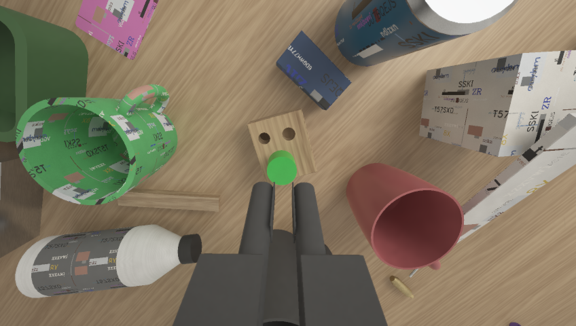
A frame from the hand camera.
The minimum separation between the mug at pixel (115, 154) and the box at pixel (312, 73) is 9.8 cm.
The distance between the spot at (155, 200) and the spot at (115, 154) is 6.1 cm.
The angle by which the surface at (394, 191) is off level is 90 deg.
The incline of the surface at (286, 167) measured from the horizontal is 0 deg.
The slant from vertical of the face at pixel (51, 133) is 0 deg.
